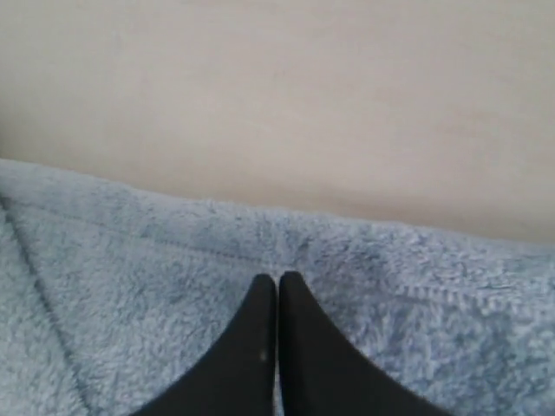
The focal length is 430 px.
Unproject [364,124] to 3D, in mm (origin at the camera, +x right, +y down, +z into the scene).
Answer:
(28, -21, 136)

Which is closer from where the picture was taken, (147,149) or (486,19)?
(486,19)

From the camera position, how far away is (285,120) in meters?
0.146

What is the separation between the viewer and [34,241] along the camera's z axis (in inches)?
6.68

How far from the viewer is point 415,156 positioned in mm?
128

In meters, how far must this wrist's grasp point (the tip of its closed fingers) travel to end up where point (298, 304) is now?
0.026

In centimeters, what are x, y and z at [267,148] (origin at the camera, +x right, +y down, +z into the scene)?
(-0.3, -1.4, 14.6)

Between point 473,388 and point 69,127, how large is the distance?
17.2 cm

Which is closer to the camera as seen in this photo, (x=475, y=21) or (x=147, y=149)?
(x=475, y=21)

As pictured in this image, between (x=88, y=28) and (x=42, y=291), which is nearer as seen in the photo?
(x=42, y=291)

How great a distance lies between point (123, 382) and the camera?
139 mm

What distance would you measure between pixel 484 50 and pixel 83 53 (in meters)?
0.162

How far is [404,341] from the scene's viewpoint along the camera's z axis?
114 millimetres

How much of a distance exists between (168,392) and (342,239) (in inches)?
2.81

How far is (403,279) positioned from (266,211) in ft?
0.151

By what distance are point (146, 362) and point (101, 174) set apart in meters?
0.074

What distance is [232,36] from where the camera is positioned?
6.47 inches

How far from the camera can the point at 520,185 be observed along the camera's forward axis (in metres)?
0.116

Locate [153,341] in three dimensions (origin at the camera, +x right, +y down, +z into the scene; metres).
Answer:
(-0.040, 0.049, 0.140)

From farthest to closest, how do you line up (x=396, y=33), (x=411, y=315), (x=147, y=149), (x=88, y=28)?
(x=88, y=28)
(x=147, y=149)
(x=396, y=33)
(x=411, y=315)

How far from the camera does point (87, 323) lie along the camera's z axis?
0.494ft

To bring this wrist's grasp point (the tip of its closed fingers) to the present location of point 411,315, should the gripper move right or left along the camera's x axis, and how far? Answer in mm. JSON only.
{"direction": "right", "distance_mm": 37}

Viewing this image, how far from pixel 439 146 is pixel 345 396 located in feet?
0.279

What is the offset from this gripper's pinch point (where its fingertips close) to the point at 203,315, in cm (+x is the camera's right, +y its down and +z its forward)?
(-2.3, 0.8, 1.7)

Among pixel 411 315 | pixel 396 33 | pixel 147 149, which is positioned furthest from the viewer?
pixel 147 149

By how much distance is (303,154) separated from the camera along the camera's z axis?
0.140 metres

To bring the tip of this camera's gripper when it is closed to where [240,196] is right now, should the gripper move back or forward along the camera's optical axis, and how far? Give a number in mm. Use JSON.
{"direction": "forward", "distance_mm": 24}
